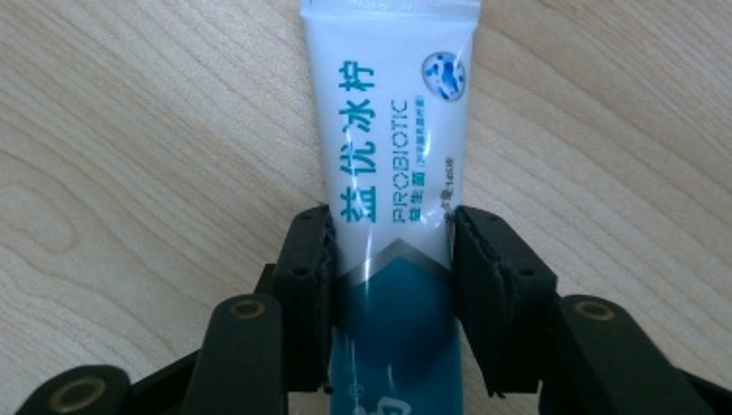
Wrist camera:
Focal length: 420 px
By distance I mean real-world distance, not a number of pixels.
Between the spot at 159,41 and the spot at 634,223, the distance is 13.8cm.
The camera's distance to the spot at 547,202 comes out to 11.7cm.
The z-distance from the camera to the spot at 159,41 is 11.0cm.
